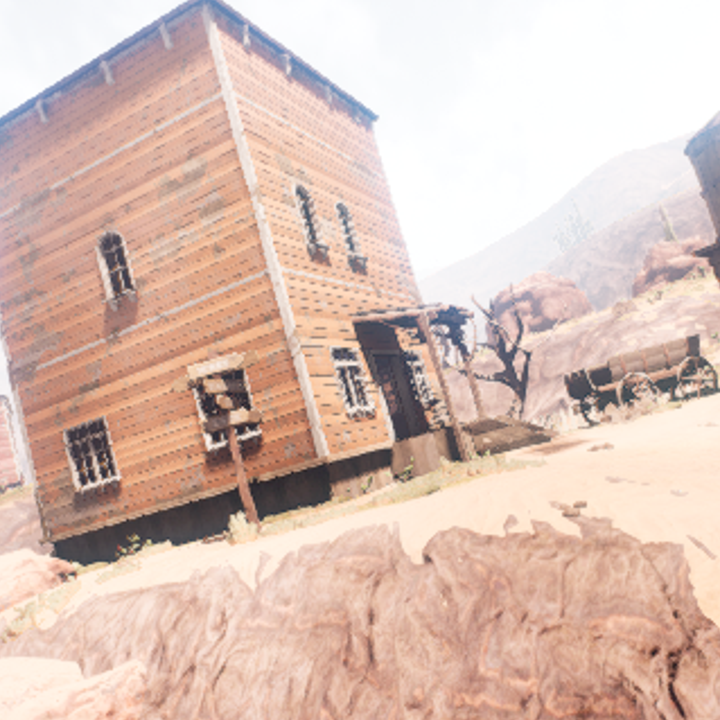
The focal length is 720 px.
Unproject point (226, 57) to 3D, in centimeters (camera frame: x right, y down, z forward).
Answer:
(-285, -657, 1598)

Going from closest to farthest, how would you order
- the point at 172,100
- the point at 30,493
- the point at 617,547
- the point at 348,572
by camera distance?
1. the point at 617,547
2. the point at 348,572
3. the point at 172,100
4. the point at 30,493

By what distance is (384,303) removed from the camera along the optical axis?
64.2ft

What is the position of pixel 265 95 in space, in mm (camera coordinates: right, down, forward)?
(-2162, -6140, 17044)

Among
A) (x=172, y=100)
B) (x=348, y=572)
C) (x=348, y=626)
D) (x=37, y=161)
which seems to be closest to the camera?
(x=348, y=626)

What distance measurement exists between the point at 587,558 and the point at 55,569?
35.8 feet

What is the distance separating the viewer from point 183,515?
16.2m

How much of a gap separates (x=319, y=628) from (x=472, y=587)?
5.89 feet

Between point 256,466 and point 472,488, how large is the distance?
24.3 feet

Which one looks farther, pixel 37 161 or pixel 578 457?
pixel 37 161

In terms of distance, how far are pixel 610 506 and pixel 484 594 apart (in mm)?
1570

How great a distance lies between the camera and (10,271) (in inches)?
729

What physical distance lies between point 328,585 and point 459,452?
883 cm

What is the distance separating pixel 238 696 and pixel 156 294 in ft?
34.9

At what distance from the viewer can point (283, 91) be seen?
18013 millimetres

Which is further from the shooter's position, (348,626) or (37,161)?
(37,161)

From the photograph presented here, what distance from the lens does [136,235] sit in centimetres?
1670

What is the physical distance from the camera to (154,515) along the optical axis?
1658 centimetres

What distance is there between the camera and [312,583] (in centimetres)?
807

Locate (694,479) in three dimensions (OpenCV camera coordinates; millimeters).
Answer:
(3844, 1375, 8041)

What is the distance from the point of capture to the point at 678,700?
5088mm

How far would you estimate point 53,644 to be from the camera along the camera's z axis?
1009 centimetres
